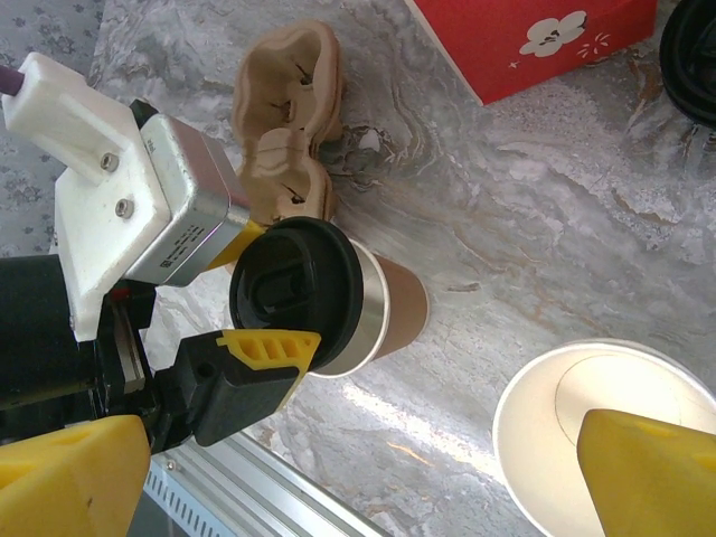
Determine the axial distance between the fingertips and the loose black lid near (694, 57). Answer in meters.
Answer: Looks like 0.190m.
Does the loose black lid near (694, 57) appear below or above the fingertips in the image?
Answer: The loose black lid near (694, 57) appears above the fingertips in the image.
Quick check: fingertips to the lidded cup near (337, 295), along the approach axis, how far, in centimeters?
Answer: Around 12.8cm forward.
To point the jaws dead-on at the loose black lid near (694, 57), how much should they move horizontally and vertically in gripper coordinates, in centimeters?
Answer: You'd move 18.0cm right and 7.5cm up.
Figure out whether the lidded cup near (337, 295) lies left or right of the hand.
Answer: Left, I think.
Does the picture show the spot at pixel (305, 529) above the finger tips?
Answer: No.
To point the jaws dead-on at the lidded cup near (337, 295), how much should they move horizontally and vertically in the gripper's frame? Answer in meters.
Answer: It's 0.012m left and 0.037m down in the gripper's frame.
